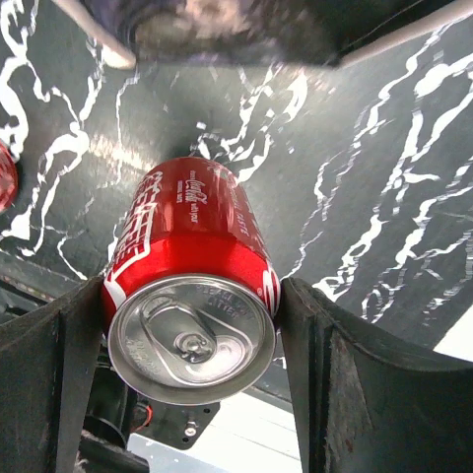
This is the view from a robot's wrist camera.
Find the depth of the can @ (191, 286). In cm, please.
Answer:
around 11.6 centimetres
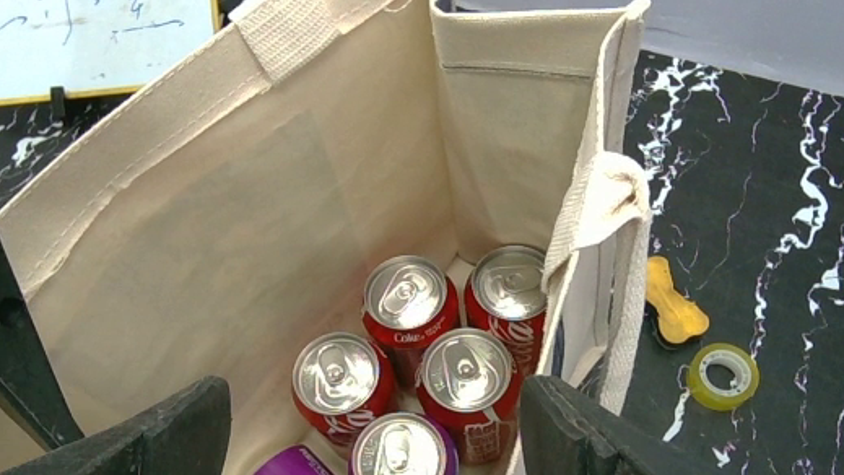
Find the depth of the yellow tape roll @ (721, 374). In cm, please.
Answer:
around 47.6 centimetres
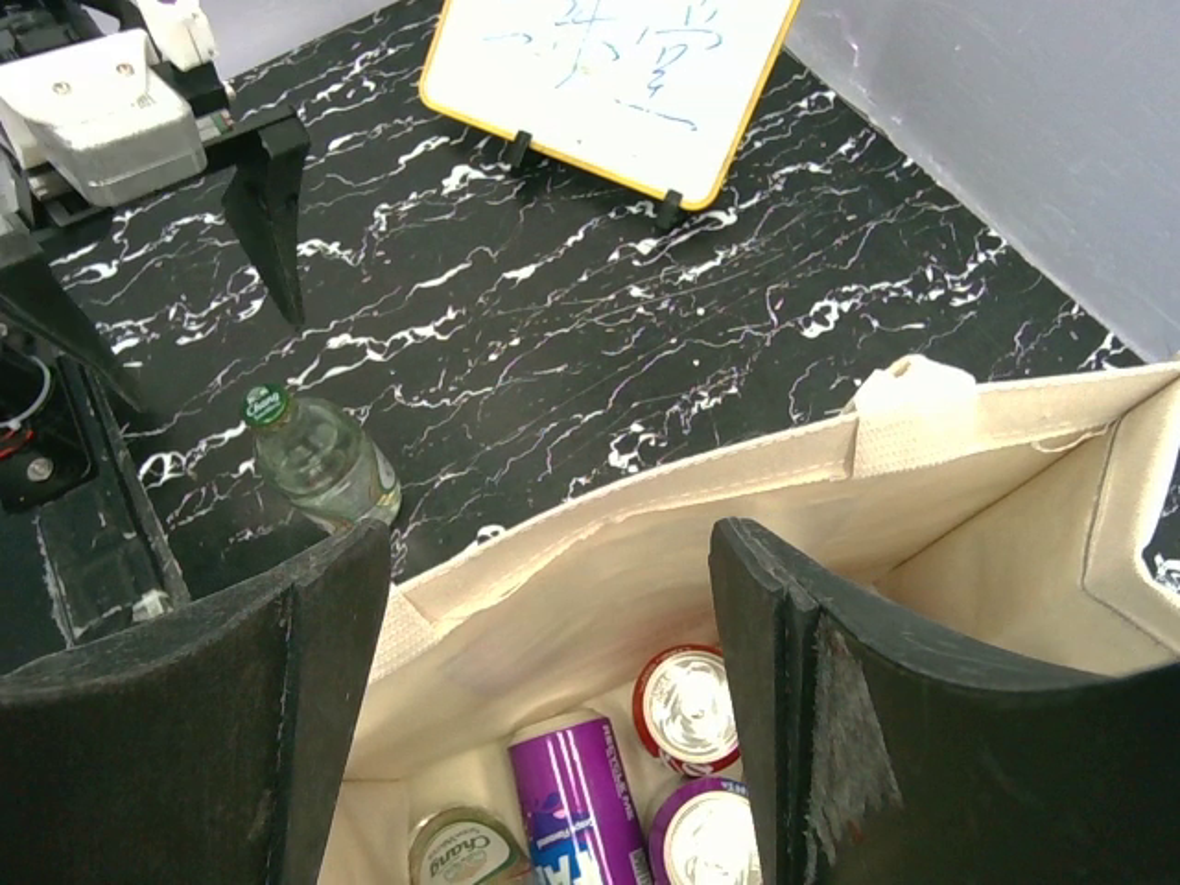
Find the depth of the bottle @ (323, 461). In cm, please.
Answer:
around 42.3 centimetres
